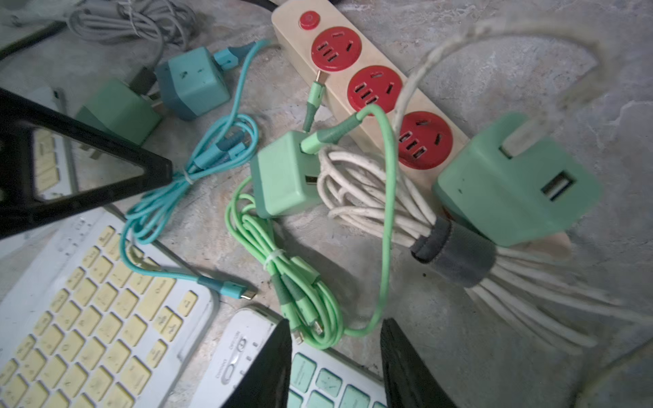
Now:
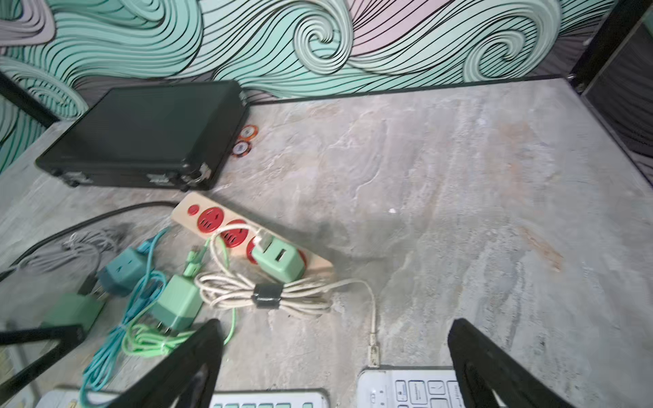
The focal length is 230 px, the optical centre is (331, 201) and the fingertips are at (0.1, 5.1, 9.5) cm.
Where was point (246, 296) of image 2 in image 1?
[409, 231]
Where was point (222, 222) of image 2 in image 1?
[356, 62]
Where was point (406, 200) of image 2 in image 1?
out of view
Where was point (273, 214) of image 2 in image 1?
[435, 88]
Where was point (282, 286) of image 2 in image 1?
[493, 250]
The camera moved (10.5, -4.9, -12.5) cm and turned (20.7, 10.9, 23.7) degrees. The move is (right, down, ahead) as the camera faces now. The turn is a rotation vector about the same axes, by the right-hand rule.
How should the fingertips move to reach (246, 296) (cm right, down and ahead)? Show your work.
Match in image 1: (409, 231)
Lens distortion: small
With the camera's turn undone = (409, 231) rotated by (-20.7, -10.9, -23.7) degrees = (391, 289)
Parallax in x = 391 - 246 = 145 px
Pixels from centre = 391 - 331 = 60 px
Depth = (focal length * move right - pixels from centre * move ahead) / parallax = (230 * 10.5 - 60 * (-12.5)) / 145 = (2415 - (-750)) / 145 = 3165 / 145 = 21.8 cm
Right of the camera ≈ -8.2 cm
Down from the camera ≈ 8.5 cm
From the fingertips = (right, down, depth) - fingertips = (-8.2, 8.5, 21.8) - (0.1, 5.1, 9.5) = (-8.3, 3.4, 12.3) cm
Would closing now pinch that exact spot? no
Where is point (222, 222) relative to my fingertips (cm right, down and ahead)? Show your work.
Match in image 1: (356, 62)
Lens distortion: small, but non-square pixels can throw off triangulation
Depth ≈ 30.6 cm
Right of the camera = (x - centre x) * depth / focal length = (222 - 331) * 30.6 / 230 = -14.5 cm
Down from the camera = (y - centre y) * depth / focal length = (222 - 201) * 30.6 / 230 = 2.8 cm
From the fingertips = (right, down, depth) - fingertips = (-14.5, 2.8, 30.6) - (0.1, 5.1, 9.5) = (-14.6, -2.3, 21.1) cm
Would closing now pinch that exact spot? no
